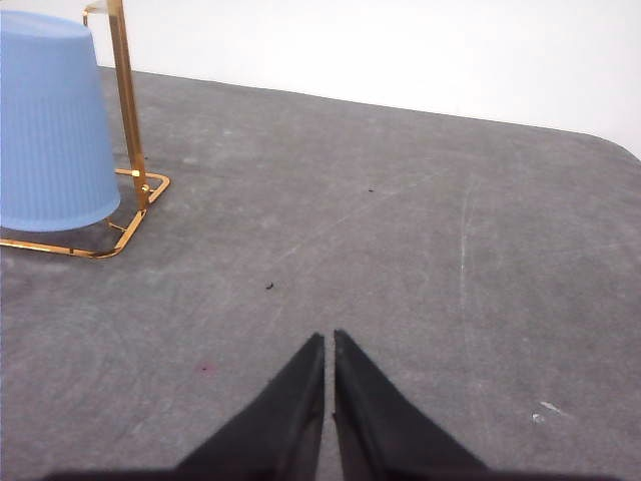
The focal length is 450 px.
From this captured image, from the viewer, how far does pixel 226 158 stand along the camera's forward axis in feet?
1.555

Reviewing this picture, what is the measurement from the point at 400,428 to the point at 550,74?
27.53 inches

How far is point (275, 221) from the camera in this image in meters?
0.383

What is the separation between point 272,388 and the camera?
9.2cm

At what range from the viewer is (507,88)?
2.177 ft

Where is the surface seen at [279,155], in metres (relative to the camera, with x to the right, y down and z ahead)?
(-0.054, -0.092, 0.497)

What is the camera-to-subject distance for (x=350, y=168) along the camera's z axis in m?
0.492

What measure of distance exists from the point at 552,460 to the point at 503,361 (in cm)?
6.4

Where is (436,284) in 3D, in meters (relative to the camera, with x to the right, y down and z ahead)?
(0.080, 0.033, 0.338)

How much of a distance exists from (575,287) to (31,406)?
0.366 metres

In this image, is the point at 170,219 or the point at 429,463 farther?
the point at 170,219

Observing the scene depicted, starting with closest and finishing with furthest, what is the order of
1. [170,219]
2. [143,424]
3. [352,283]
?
[143,424] → [352,283] → [170,219]

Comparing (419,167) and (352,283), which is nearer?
(352,283)

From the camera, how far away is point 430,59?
652 millimetres

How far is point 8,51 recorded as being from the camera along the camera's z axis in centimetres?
22.5

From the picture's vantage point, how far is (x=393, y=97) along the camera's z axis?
0.686 m

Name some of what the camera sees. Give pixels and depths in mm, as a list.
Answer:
- rack (128, 120): 320 mm

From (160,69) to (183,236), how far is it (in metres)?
0.449
